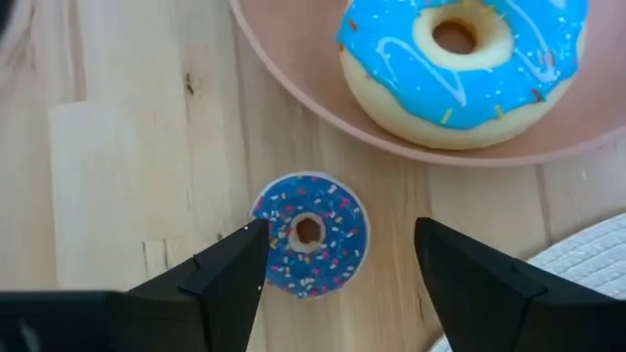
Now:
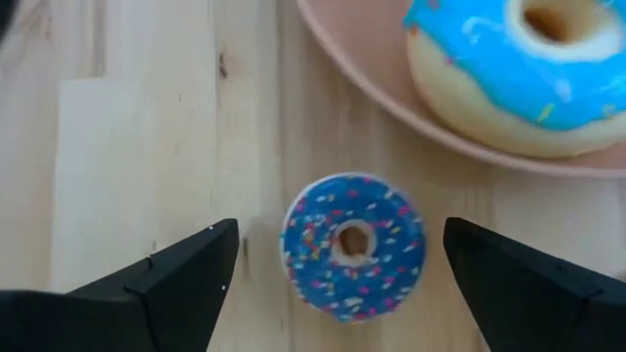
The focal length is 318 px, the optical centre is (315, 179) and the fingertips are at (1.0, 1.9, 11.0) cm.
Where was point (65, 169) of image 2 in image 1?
[60, 183]
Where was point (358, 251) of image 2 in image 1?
[313, 238]
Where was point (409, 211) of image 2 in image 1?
[349, 203]
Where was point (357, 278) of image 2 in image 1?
[309, 261]
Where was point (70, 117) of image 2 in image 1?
[60, 138]
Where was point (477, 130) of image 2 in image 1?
[400, 131]
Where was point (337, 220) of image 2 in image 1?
[290, 214]
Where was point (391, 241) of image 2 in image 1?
[335, 229]
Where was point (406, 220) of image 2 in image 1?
[347, 210]
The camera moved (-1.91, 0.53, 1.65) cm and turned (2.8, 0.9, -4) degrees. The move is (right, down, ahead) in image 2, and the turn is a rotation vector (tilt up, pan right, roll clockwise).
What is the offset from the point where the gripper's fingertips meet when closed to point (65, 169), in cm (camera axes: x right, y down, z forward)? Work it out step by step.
Same point in image 1: (60, 183)
Lens distortion: small
Corrected for the turn = (60, 183) rotated by (-2.8, -0.9, 4) degrees = (51, 180)
Parallax in x = 51 − 65 = -14 px
Pixels from centre = 51 − 315 = -264 px
Depth = (focal length × move right − pixels from centre × move ahead) ÷ parallax = (318 × (-1.91) − (-264) × 1.65) ÷ (-14) = (-607.38 − (-435.6)) ÷ (-14) = -171.78 ÷ (-14) = 12.3 cm
Right of the camera = (x − centre x) × depth ÷ focal length = (65 − 315) × 12.3 ÷ 318 = -9.7 cm
Down from the camera = (y − centre y) × depth ÷ focal length = (169 − 179) × 12.3 ÷ 318 = -0.4 cm
From the fingertips = (right, down, depth) − fingertips = (-9.7, -0.4, 12.3) − (1.0, 1.9, 11.0) = (-10.7, -2.3, 1.3) cm
Is that point where the fingertips would close? no
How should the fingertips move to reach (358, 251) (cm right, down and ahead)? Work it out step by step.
Same point in image 1: (313, 238)
Lens distortion: small
Corrected for the turn = (313, 238) rotated by (-2.8, -0.9, 4) degrees = (303, 254)
Parallax in x = 303 − 358 = -55 px
Pixels from centre = 303 − 315 = -12 px
Depth = (focal length × move right − pixels from centre × move ahead) ÷ parallax = (318 × (-1.91) − (-12) × 1.65) ÷ (-55) = (-607.38 − (-19.8)) ÷ (-55) = -587.58 ÷ (-55) = 10.7 cm
Right of the camera = (x − centre x) × depth ÷ focal length = (358 − 315) × 10.7 ÷ 318 = 1.4 cm
Down from the camera = (y − centre y) × depth ÷ focal length = (251 − 179) × 10.7 ÷ 318 = 2.4 cm
From the fingertips = (right, down, depth) − fingertips = (1.4, 2.4, 10.7) − (1.0, 1.9, 11.0) = (0.4, 0.5, -0.3) cm
Is that point where the fingertips would close? yes
